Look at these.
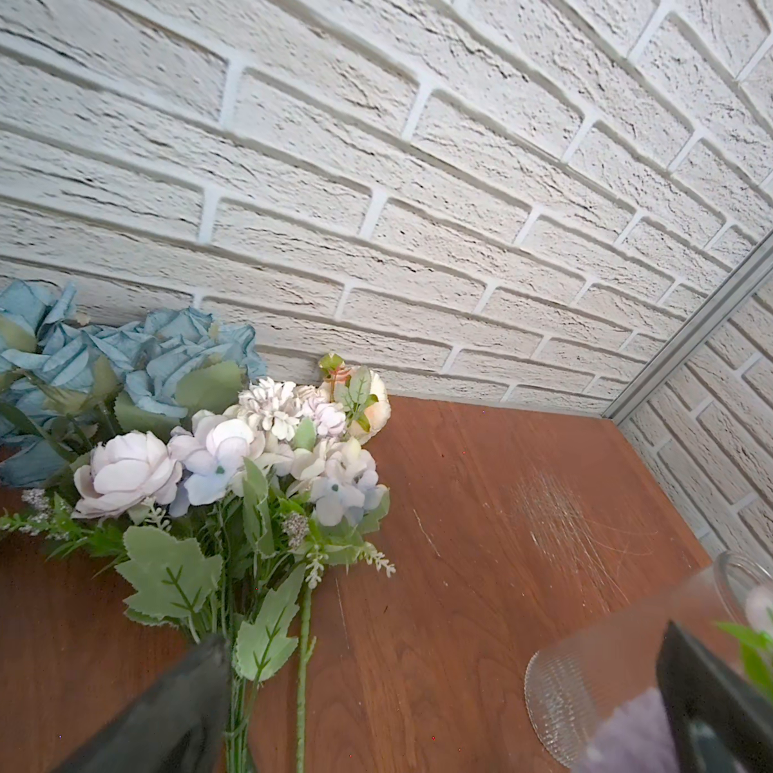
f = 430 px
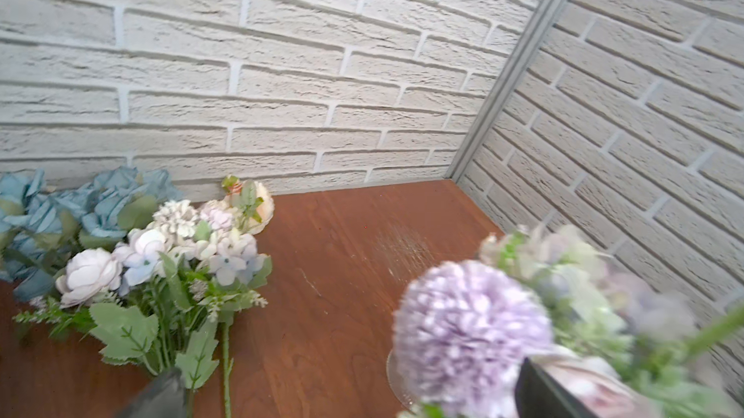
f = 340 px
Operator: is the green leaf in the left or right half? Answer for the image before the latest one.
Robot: Left
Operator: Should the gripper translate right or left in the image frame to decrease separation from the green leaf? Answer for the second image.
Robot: Left
